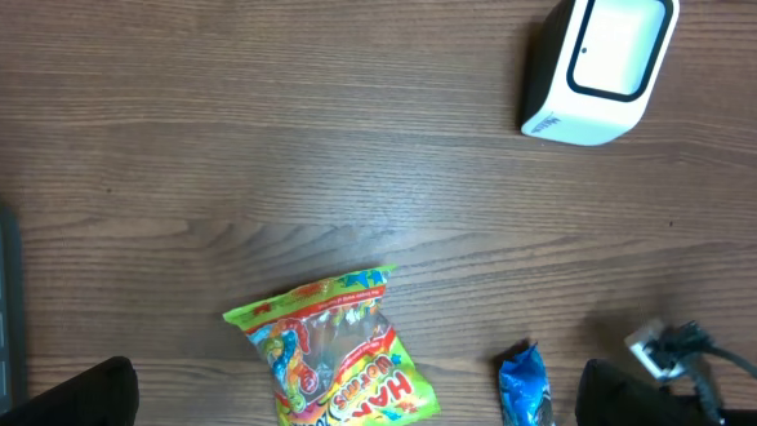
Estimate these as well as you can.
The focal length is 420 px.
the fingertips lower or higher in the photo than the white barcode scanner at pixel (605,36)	lower
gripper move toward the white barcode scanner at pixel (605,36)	right: 206 millimetres; up: 68 millimetres; forward: 303 millimetres
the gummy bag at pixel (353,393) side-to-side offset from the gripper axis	right: 2 millimetres
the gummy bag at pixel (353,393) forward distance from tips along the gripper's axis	188 millimetres
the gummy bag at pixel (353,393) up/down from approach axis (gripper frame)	down: 205 millimetres
